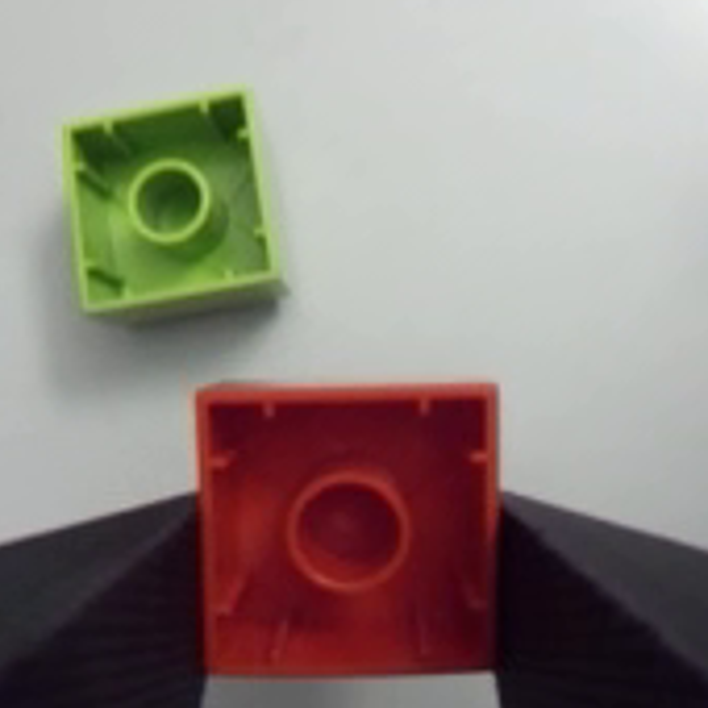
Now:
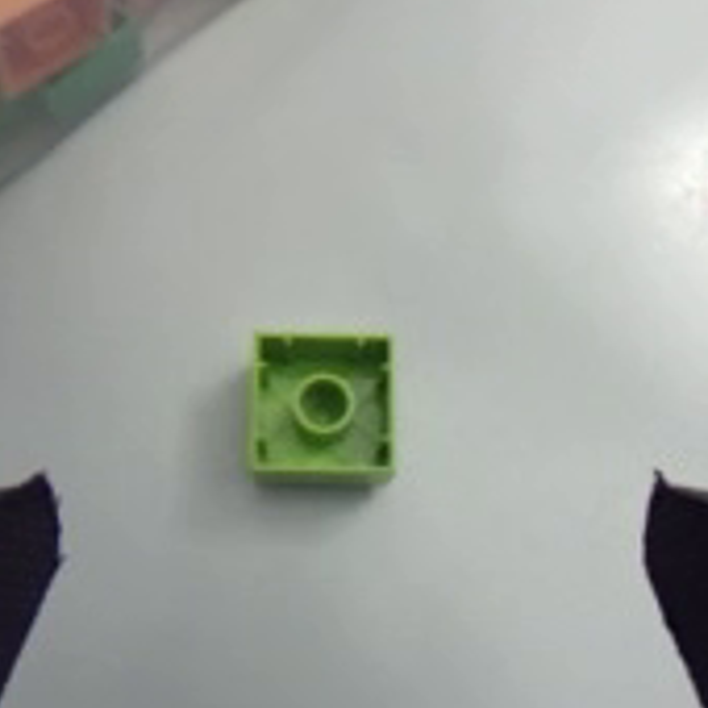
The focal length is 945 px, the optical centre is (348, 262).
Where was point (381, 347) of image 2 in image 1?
[233, 109]
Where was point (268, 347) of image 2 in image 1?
[85, 143]
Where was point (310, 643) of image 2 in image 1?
hidden
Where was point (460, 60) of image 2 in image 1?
out of view
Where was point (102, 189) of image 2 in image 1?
out of view
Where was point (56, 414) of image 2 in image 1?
out of view
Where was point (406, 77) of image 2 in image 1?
out of view
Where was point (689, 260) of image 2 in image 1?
out of view
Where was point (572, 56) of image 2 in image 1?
out of view
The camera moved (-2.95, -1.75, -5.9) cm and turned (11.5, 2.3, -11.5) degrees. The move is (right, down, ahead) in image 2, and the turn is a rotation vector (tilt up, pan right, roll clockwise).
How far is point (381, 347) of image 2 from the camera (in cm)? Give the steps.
In image 1: (233, 109)
Lens distortion: small
Without the rotation = (233, 109) rotated by (-11.5, -2.3, 11.5) degrees = (210, 275)
Parallax in x = 210 - 381 = -171 px
Pixels from centre = 210 - 348 = -138 px
Depth = (focal length * move right - pixels from centre * move ahead) / parallax = (945 * (-2.95) - (-138) * (-5.9)) / (-171) = (-2787.75 - 814.2) / (-171) = -3601.95 / (-171) = 21.1 cm
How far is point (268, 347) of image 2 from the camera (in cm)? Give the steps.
In image 1: (85, 143)
Lens distortion: too large to triangulate
Depth by eye ≈ 21.2 cm
